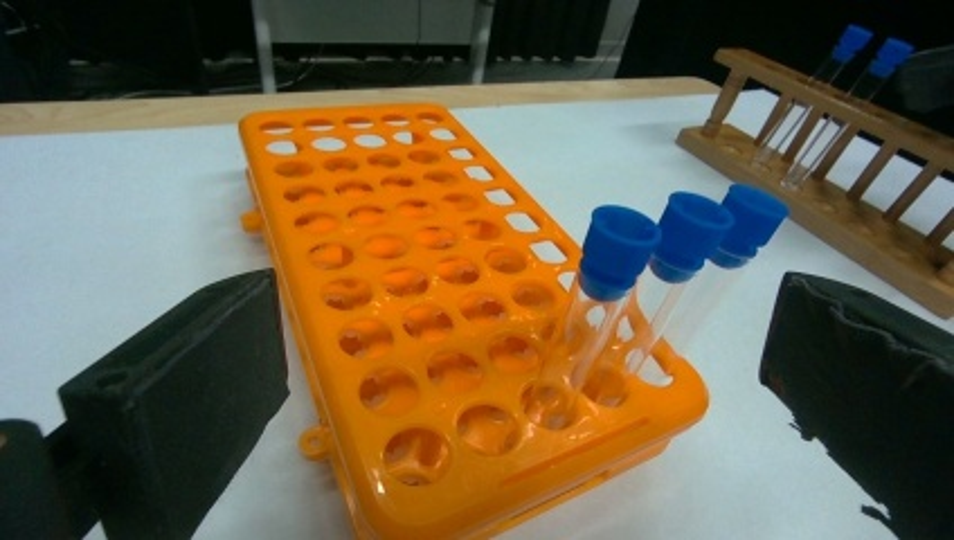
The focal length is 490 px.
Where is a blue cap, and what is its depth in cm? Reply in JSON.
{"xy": [622, 241], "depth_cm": 10.8}
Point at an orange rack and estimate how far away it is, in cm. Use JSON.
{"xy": [426, 257], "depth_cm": 20.1}
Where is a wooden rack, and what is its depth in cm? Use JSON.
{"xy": [905, 255], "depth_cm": 33.5}
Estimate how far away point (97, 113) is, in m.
0.370
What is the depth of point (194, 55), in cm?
139.4
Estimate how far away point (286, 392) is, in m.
0.086
